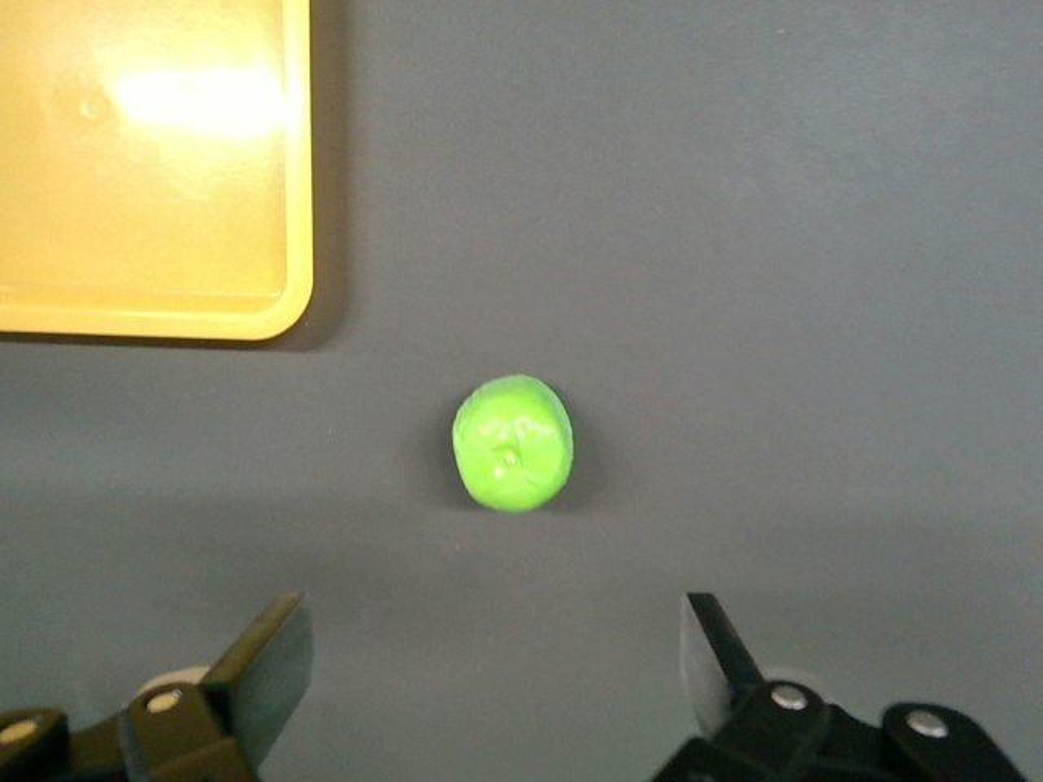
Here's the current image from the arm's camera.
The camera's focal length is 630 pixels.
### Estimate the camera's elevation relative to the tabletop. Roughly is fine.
39 cm

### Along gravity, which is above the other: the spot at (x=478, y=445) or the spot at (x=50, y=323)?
the spot at (x=478, y=445)

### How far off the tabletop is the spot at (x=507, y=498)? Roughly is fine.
6 cm

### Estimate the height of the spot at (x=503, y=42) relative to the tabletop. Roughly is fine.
0 cm

